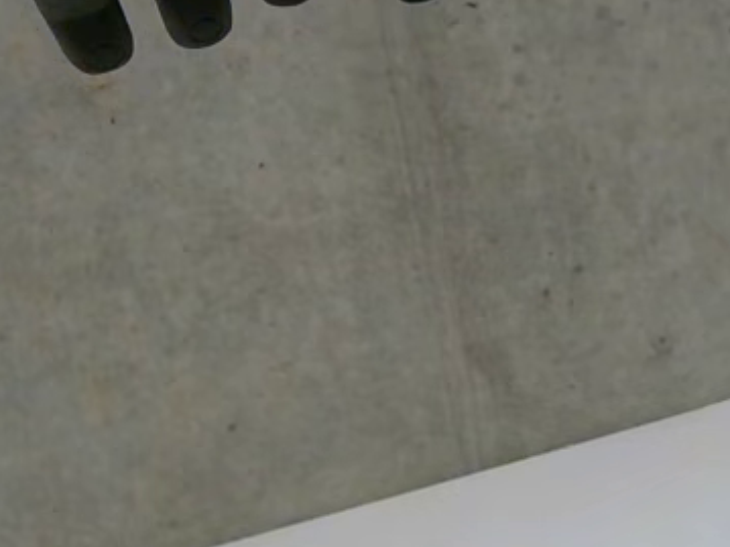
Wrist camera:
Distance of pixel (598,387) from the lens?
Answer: Approx. 763 mm.
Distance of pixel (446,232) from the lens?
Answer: Approx. 727 mm.
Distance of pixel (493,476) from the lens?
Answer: Approx. 727 mm.
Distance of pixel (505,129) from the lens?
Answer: Approx. 729 mm.
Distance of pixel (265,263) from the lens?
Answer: Approx. 703 mm.
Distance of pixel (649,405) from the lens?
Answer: Approx. 772 mm.
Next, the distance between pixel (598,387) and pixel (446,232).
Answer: Approx. 217 mm.
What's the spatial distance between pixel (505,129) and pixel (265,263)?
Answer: Approx. 249 mm.
